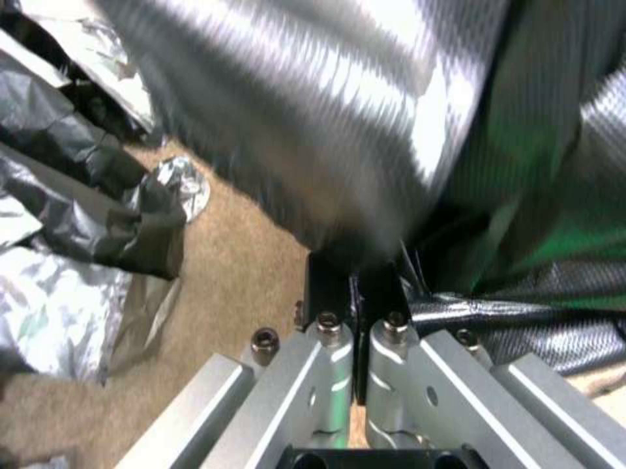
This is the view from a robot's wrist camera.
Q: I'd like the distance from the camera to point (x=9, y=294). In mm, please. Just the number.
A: 228
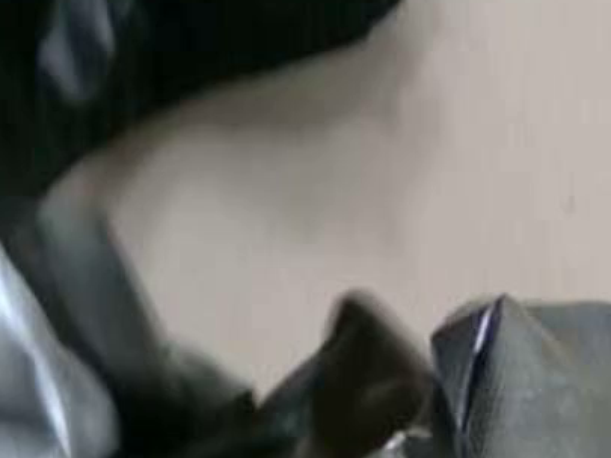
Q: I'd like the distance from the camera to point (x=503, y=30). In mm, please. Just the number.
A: 459
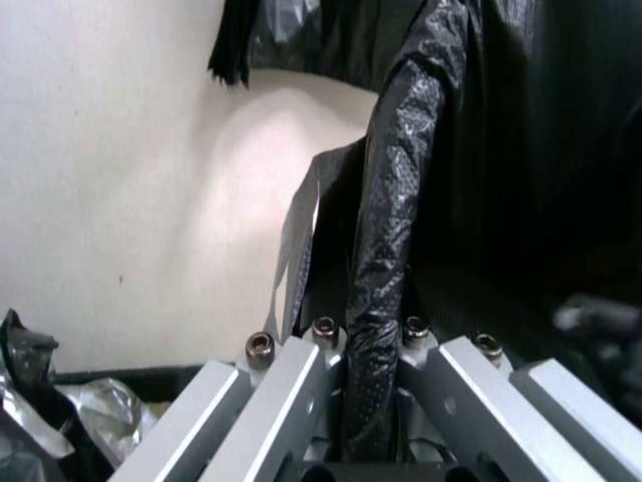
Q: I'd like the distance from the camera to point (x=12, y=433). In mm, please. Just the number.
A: 296
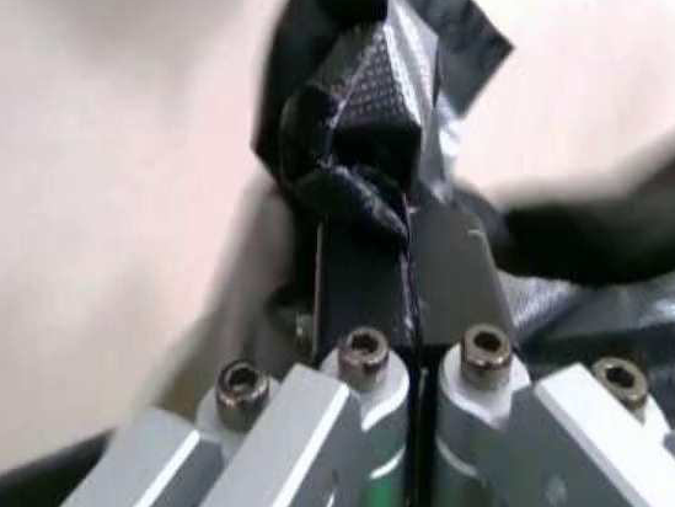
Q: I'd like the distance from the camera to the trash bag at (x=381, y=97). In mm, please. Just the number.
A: 133
